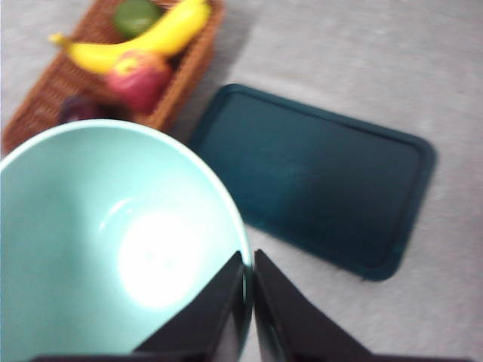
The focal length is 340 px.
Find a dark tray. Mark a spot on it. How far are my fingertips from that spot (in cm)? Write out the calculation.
Where the fingertips would meet: at (250, 261), depth ≈ 12.3 cm
Dark tray: at (324, 180), depth ≈ 37.2 cm
Forward = object depth − fingertip depth = 37.2 − 12.3 = 24.9 cm
Right of the fingertips ≈ 8.4 cm
Down from the fingertips ≈ -2.9 cm
Distance = √(forward² + right² + down²) = √(24.9² + 8.4² + (-2.9)²) = 26.4 cm
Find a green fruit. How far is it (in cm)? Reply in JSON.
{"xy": [134, 15], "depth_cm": 44.9}
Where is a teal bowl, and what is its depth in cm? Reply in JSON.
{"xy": [119, 222], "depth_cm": 17.8}
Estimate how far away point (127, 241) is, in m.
0.178
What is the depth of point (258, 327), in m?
0.111
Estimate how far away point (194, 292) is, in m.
0.170
